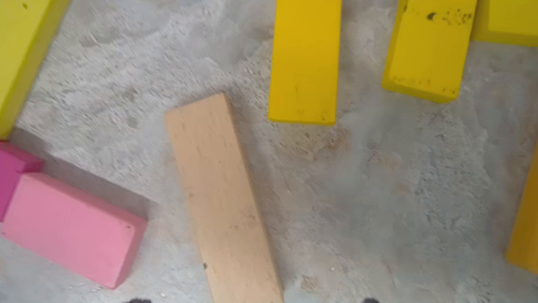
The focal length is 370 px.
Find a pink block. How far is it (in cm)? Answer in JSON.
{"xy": [72, 228], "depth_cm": 16.8}
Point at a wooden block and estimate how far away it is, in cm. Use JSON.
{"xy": [209, 157], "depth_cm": 16.6}
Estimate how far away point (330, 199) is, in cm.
17.3
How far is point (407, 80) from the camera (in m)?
0.16
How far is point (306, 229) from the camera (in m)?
0.17
